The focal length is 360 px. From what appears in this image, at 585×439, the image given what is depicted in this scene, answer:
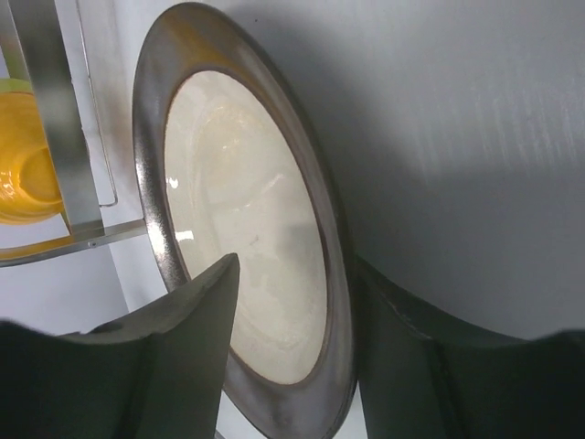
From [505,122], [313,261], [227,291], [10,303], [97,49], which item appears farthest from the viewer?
[10,303]

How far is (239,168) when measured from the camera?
0.18 metres

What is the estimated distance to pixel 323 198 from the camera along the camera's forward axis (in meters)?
0.10

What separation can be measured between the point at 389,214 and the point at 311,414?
99 mm

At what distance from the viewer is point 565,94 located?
0.260 feet

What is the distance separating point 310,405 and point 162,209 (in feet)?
0.58

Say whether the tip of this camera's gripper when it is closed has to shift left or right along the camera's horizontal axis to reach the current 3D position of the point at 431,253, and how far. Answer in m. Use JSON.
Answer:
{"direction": "right", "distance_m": 0.047}

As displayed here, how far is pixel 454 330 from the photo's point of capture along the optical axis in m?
0.07

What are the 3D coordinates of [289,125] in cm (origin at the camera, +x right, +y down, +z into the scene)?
(-0.1, -3.0, 11.0)

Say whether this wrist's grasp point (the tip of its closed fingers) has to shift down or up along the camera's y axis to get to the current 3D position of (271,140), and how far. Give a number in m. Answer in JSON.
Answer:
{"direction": "up", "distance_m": 0.053}

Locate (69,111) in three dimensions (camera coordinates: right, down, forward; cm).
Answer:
(-19.3, -9.7, 30.3)

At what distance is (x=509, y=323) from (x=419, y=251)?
3.4cm

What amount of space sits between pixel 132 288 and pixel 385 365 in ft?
1.99

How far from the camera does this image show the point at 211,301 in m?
0.10

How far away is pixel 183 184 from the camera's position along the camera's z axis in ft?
0.79

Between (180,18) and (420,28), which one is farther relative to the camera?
(180,18)

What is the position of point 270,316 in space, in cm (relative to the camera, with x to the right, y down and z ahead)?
(-1.3, 5.1, 19.6)

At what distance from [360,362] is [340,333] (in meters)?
0.01

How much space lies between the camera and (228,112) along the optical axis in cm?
17.1

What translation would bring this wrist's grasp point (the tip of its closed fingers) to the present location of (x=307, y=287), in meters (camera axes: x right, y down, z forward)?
(0.008, 0.011, 0.010)

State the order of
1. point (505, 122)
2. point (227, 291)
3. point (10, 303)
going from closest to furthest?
point (505, 122), point (227, 291), point (10, 303)

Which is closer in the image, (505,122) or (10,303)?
(505,122)

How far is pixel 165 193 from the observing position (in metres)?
0.26

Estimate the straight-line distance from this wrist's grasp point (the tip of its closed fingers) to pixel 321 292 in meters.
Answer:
0.02

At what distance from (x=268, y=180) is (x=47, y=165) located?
259 millimetres

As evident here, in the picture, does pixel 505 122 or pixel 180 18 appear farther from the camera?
pixel 180 18

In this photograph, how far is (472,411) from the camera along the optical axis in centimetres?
4.9
